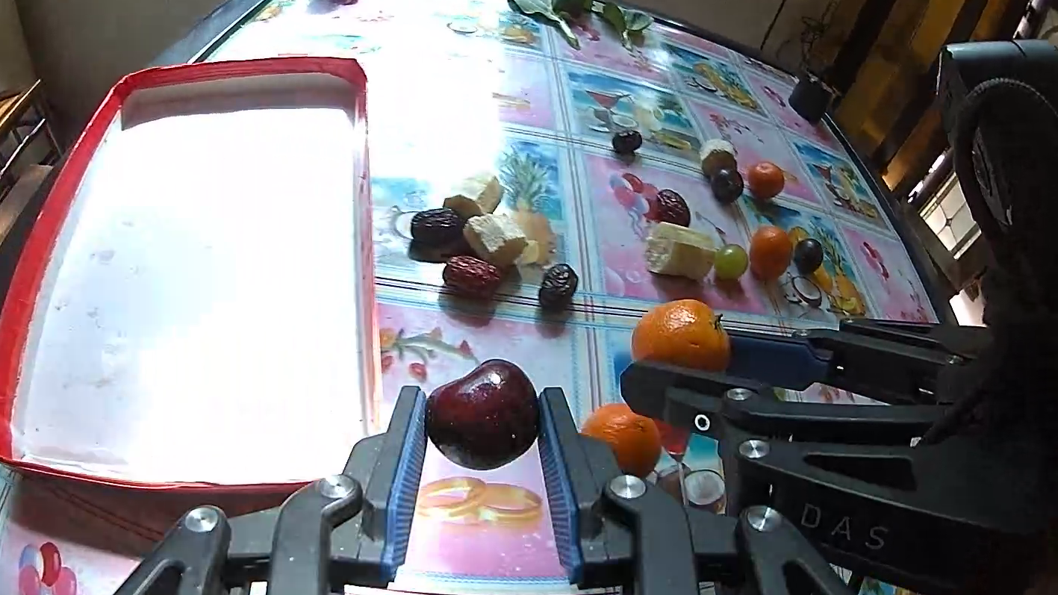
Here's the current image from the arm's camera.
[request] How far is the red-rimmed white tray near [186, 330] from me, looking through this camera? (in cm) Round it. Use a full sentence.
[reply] The distance between the lens and the red-rimmed white tray near [186, 330] is 19 cm.
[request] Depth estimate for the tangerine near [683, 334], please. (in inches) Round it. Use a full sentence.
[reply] The depth of the tangerine near [683, 334] is 6 in.
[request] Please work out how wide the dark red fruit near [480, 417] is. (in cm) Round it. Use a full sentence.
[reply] The breadth of the dark red fruit near [480, 417] is about 3 cm.
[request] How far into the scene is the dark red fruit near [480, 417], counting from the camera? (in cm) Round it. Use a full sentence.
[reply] Measured from the camera, the dark red fruit near [480, 417] is 11 cm away.
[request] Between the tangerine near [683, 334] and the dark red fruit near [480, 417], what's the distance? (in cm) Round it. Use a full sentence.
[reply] The Euclidean distance from the tangerine near [683, 334] to the dark red fruit near [480, 417] measures 8 cm.
